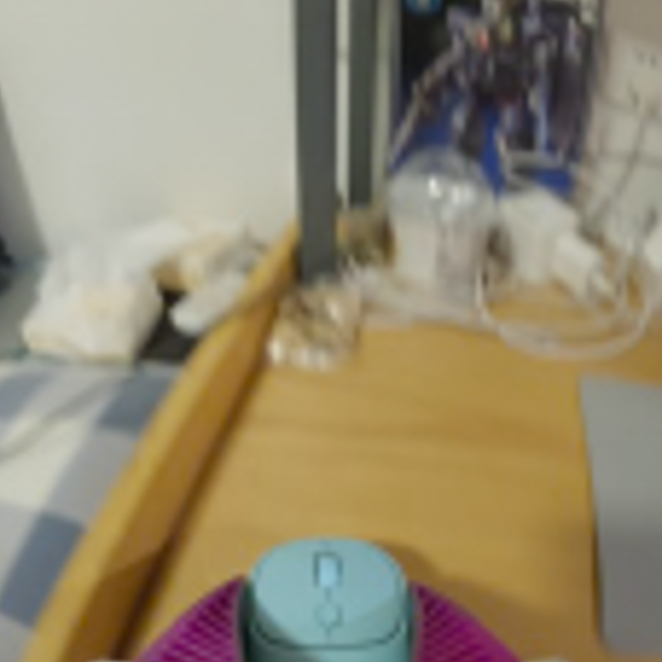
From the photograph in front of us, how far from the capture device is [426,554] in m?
0.241

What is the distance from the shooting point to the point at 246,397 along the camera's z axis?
33.2 centimetres

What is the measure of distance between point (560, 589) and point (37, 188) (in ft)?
2.826

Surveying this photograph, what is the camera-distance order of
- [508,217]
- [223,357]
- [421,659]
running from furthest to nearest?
[508,217]
[223,357]
[421,659]

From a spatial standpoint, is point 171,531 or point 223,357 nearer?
point 171,531

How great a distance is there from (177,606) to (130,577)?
0.028 m

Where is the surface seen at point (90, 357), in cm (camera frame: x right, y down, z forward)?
(-25.1, 2.2, 48.9)

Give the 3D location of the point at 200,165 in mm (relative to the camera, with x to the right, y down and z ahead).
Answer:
(-172, -225, 642)

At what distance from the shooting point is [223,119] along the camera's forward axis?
0.594 m

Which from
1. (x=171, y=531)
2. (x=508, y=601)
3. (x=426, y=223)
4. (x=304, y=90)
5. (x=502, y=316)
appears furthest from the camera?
(x=502, y=316)

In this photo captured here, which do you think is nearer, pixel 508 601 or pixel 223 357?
pixel 508 601

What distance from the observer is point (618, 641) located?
0.190 meters

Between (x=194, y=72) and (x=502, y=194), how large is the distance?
39.6cm

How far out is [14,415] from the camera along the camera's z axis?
366mm

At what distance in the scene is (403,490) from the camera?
27.4 centimetres

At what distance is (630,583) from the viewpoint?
21.6 cm

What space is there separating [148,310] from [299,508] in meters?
0.346

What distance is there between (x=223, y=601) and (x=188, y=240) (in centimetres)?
51.1

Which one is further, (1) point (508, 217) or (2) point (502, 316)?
(1) point (508, 217)

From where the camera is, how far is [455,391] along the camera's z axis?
1.099ft

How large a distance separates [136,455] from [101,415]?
0.422 ft

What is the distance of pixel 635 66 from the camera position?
41.1 centimetres

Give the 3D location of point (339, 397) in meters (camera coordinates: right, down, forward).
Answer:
(0.006, 0.043, 0.331)
